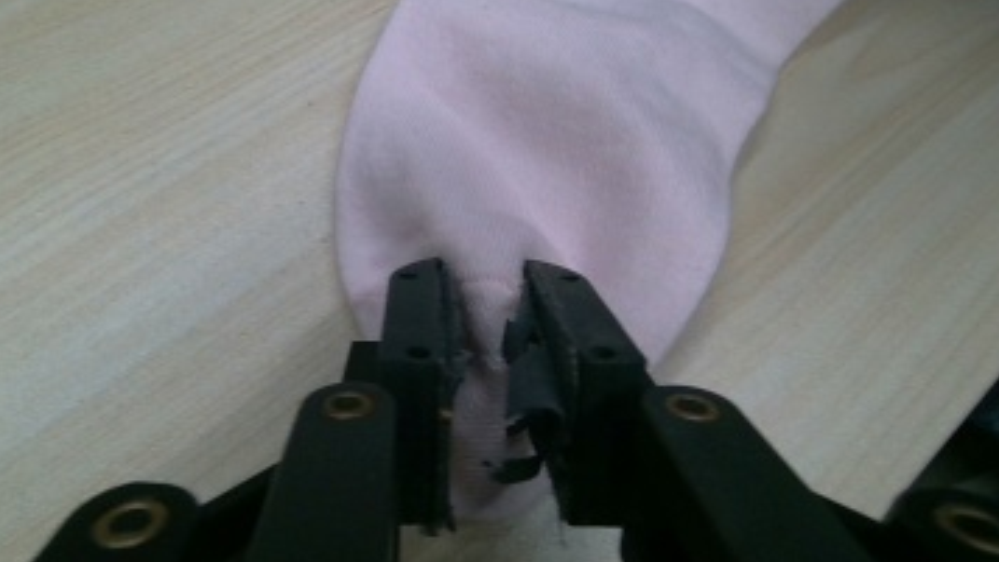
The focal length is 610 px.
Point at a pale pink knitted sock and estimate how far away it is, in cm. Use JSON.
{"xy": [572, 68], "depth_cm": 11.1}
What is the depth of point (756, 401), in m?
0.118
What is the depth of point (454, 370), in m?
0.082
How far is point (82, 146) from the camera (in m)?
0.122
